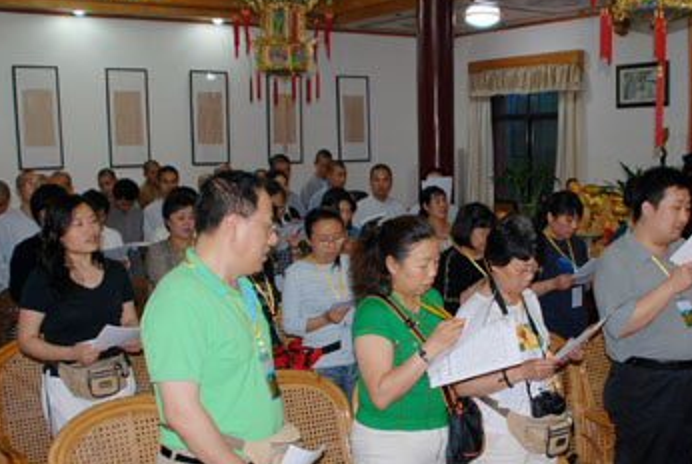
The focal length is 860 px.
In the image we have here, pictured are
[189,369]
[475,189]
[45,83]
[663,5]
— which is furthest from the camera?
[475,189]

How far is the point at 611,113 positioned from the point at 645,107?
504mm

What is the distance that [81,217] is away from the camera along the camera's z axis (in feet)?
9.90

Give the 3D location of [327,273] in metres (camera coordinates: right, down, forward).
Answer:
(-0.08, 0.18, 3.68)

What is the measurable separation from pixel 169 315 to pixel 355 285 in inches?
25.9

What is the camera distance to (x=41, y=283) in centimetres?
304

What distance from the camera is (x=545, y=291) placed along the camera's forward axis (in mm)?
4179

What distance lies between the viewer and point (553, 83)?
10.8m

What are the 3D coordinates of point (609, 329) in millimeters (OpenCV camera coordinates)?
(868, 319, 2760)

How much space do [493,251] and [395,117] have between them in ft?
33.2

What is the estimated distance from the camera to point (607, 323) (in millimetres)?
2760

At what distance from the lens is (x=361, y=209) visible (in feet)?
22.9

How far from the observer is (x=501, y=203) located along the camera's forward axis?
39.1 ft

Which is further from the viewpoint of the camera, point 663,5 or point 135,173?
point 135,173

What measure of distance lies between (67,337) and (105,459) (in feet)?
2.16

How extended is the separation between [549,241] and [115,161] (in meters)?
7.27

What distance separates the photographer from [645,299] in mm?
2608

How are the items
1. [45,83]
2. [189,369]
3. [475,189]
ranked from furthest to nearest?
[475,189] > [45,83] > [189,369]

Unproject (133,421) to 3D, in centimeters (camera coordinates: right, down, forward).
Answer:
(-62, 56, 258)

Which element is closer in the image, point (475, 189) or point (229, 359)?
point (229, 359)

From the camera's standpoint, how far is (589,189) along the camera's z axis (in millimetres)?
7552

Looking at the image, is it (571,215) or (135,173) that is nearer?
(571,215)

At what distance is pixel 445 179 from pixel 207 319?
5100 mm
